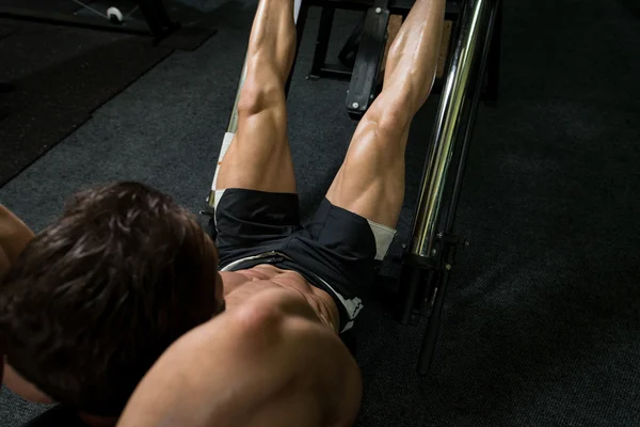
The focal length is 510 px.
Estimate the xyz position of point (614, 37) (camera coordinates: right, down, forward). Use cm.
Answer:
(142, -85, 247)

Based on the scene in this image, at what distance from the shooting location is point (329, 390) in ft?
1.77

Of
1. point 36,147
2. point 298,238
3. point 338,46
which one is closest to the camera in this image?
point 298,238

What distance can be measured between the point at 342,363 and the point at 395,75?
0.82 meters

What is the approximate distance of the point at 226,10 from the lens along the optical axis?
113 inches

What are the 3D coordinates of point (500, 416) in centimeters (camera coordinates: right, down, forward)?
(38, 43, 108)

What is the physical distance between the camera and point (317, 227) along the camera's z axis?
3.67 feet

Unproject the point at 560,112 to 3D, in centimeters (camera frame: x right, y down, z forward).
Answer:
(94, -39, 200)

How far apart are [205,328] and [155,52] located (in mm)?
2311

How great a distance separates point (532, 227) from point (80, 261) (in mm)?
1365

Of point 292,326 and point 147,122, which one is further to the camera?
point 147,122

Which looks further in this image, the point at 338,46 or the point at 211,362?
the point at 338,46

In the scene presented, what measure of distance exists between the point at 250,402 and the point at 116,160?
160 cm

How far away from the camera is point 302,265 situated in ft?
3.53

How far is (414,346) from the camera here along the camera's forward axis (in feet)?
4.03

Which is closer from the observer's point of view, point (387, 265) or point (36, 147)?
point (387, 265)

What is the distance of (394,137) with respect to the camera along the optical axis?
1.14 m

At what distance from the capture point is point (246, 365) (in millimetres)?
431

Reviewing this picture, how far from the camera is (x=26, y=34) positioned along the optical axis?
2.65m

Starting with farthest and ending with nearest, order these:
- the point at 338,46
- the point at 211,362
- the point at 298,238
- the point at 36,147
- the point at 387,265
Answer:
the point at 338,46 → the point at 36,147 → the point at 387,265 → the point at 298,238 → the point at 211,362

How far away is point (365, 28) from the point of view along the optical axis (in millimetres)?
1396

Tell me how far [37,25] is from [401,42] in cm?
235

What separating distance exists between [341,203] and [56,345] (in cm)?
74
